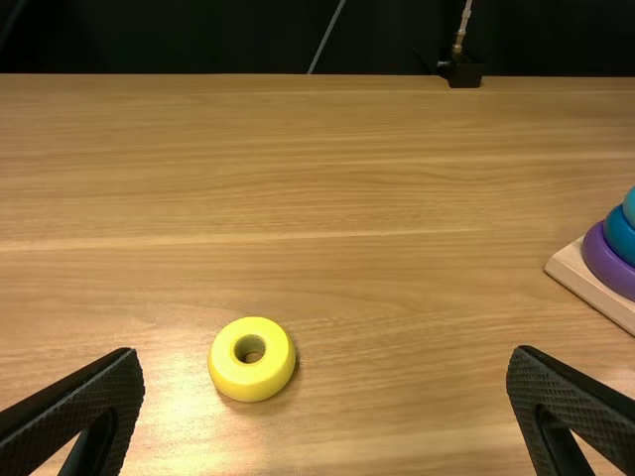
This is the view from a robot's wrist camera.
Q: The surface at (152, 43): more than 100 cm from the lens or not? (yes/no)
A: no
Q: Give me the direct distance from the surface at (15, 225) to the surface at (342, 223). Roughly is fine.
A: In the real scene, the surface at (15, 225) and the surface at (342, 223) are separated by 27 cm, point to point.
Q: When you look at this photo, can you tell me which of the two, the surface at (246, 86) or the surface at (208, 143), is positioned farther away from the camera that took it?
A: Comparing the surface at (208, 143) and the surface at (246, 86), the more distant object is the surface at (246, 86).
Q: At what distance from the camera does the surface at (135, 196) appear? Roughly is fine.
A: In camera coordinates, the surface at (135, 196) has a depth of 34 cm.
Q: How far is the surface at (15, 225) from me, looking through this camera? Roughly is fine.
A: The camera sees the surface at (15, 225) at a depth of 31 cm.
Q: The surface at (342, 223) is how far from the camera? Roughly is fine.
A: The surface at (342, 223) lies at roughly 33 cm from the camera.
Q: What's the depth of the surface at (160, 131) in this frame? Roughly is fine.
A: From the lens, the surface at (160, 131) is about 43 cm away.
